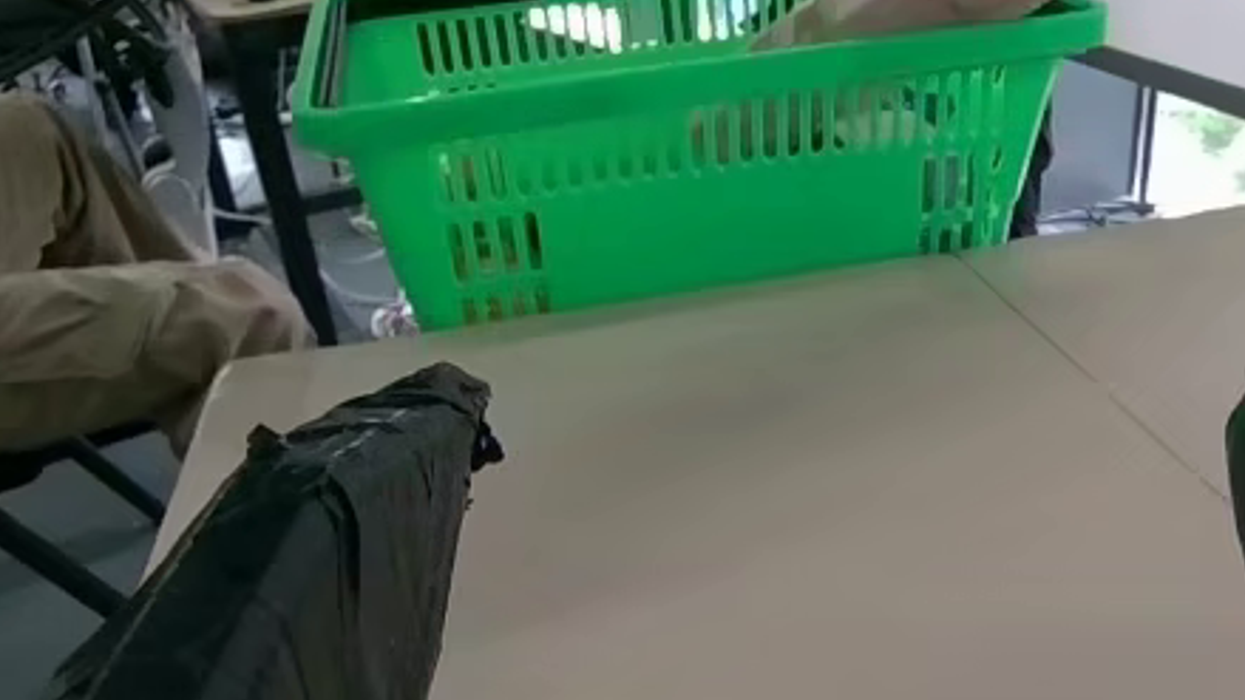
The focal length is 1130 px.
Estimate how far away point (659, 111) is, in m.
0.52
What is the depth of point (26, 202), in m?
1.24
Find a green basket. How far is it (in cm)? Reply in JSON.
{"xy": [571, 137], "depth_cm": 52.3}
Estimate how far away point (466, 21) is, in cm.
72.2
